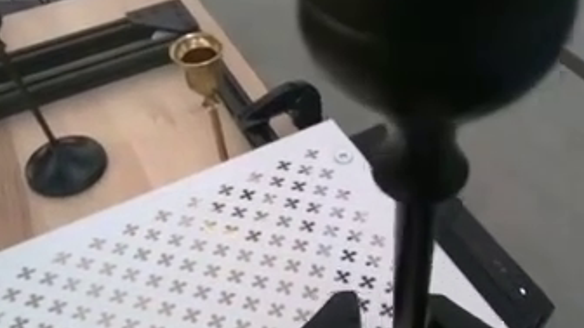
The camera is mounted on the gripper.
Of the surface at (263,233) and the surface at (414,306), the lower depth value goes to the surface at (414,306).
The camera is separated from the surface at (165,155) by 525 millimetres.
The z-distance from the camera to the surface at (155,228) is 269 millimetres.
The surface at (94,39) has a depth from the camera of 627 millimetres.
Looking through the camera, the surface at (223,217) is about 270 millimetres away.
